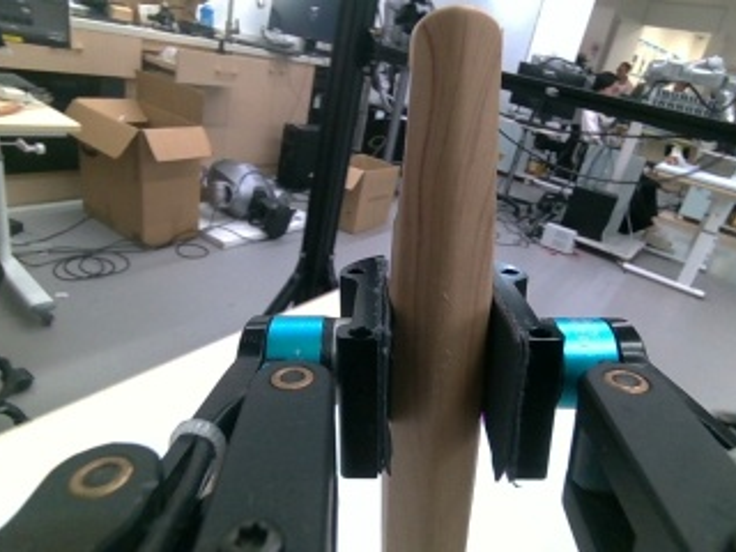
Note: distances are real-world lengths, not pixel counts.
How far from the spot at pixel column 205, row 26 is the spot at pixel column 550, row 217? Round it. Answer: Roughly 2.5 metres.
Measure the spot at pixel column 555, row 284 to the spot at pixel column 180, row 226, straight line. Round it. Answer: About 1.9 metres apart.
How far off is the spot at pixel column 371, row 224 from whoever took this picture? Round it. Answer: Around 2.8 metres.
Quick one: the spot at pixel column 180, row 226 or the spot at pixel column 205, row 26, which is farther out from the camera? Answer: The spot at pixel column 205, row 26 is further.
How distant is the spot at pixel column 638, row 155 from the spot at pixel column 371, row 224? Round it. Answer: About 1.8 metres, straight-line.
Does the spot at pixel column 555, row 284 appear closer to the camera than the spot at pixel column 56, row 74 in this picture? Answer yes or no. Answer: No.
